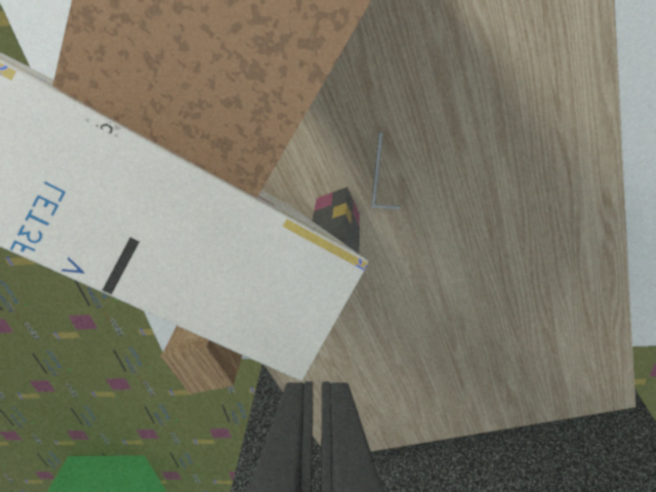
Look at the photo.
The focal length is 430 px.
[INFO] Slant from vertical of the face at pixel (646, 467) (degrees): 0
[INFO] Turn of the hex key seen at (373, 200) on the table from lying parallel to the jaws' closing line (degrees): 89
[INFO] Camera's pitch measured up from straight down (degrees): 34
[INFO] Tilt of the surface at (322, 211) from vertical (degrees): 0
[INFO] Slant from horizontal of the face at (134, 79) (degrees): 0
